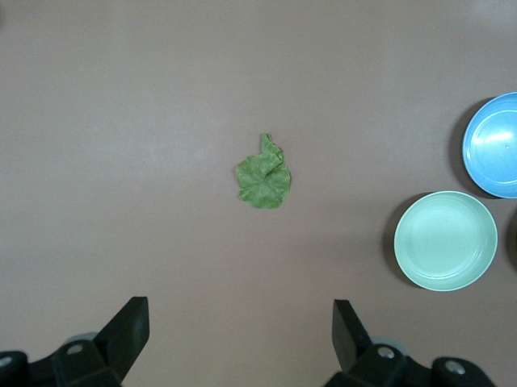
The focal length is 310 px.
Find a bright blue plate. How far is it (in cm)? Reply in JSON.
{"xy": [493, 145], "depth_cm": 60.1}
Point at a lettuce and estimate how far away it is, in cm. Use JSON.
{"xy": [264, 177], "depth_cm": 61.0}
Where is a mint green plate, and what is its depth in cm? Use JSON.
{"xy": [444, 239], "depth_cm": 61.7}
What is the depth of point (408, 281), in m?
0.634
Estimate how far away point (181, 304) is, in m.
0.646
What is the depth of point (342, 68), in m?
0.597
